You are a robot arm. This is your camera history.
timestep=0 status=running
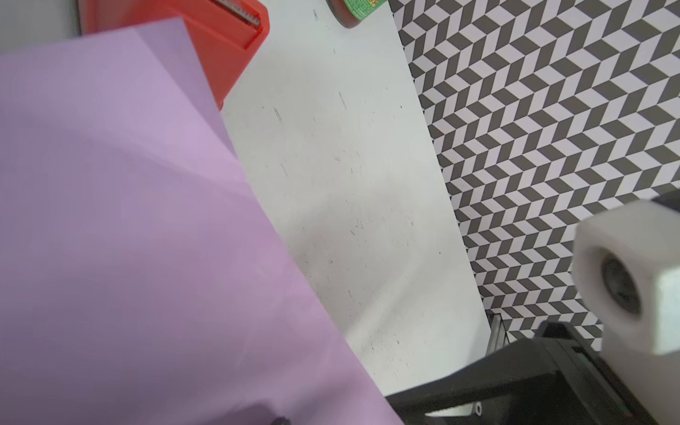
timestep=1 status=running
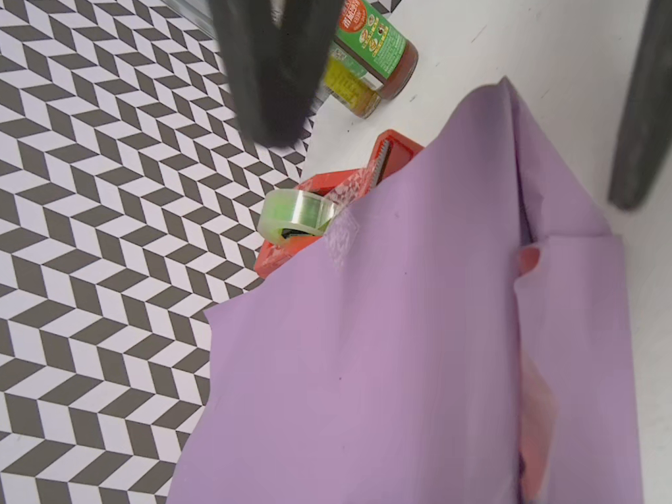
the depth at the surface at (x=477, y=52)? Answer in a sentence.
From the viewpoint of this photo, the surface at (x=477, y=52) is 11.8 in away.
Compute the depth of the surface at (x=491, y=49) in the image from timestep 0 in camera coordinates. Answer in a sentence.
From the lens, the surface at (x=491, y=49) in the image from timestep 0 is about 20.6 in away.
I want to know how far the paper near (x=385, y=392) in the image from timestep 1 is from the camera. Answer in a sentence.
The distance from the camera to the paper near (x=385, y=392) in the image from timestep 1 is 4.1 in.
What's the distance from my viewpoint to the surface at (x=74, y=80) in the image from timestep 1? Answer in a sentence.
Along the camera's viewing axis, the surface at (x=74, y=80) in the image from timestep 1 is 21.1 in out.
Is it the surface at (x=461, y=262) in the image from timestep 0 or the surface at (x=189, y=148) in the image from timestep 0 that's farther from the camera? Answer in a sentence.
Ranking the surface at (x=461, y=262) in the image from timestep 0 and the surface at (x=189, y=148) in the image from timestep 0 by depth, the farther comes out as the surface at (x=461, y=262) in the image from timestep 0.
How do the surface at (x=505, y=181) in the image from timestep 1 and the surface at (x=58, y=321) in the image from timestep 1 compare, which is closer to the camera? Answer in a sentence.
Out of the surface at (x=505, y=181) in the image from timestep 1 and the surface at (x=58, y=321) in the image from timestep 1, closest to the camera is the surface at (x=505, y=181) in the image from timestep 1.
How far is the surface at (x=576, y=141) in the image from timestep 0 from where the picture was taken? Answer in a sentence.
The surface at (x=576, y=141) in the image from timestep 0 sits 19.5 in from the camera.
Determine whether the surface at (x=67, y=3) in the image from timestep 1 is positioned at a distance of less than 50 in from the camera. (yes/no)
yes
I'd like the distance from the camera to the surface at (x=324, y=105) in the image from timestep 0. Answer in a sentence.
The surface at (x=324, y=105) in the image from timestep 0 lies at roughly 12.0 in from the camera.
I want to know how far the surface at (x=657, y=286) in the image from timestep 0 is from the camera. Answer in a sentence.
The range from the camera to the surface at (x=657, y=286) in the image from timestep 0 is 3.1 in.
